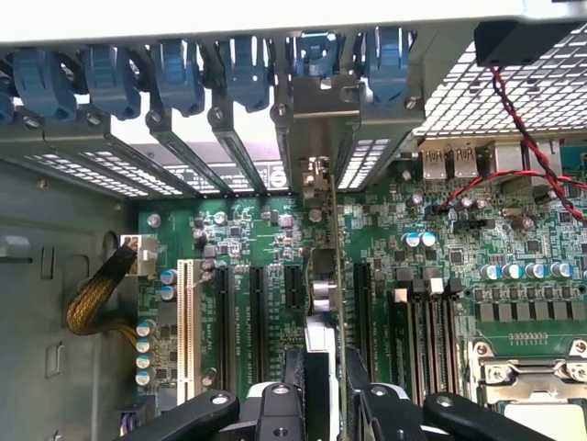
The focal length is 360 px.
Q: distance from camera to the motherboard located at column 514, row 239? (in mm) Digits only.
A: 215
Q: distance from camera to point column 425, row 219? (in mm) Digits only.
A: 218
Q: distance from camera to point column 268, row 270? (in mm) Digits only.
A: 218
Q: distance from camera to point column 379, row 323? (in mm) Digits only.
A: 212
